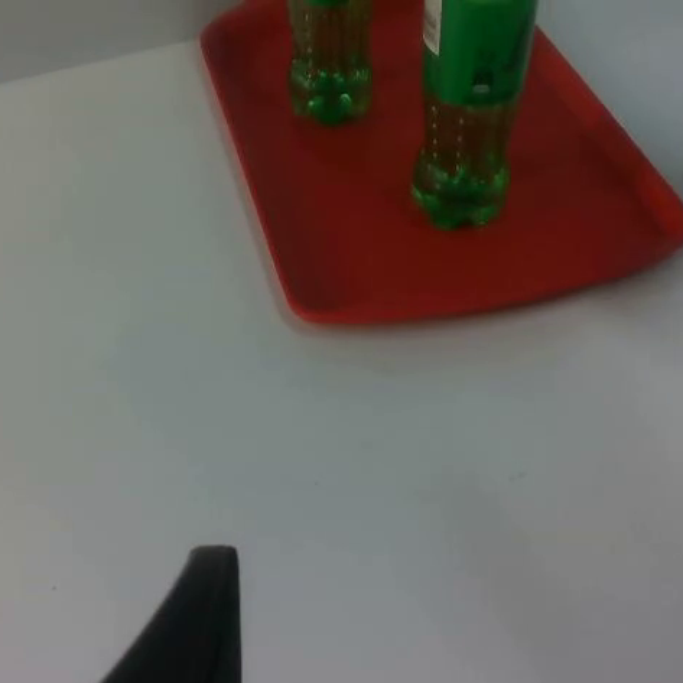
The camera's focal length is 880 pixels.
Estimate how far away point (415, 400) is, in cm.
49.0
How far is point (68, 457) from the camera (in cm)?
48.2
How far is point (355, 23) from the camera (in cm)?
60.4
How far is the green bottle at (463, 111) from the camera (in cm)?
50.0
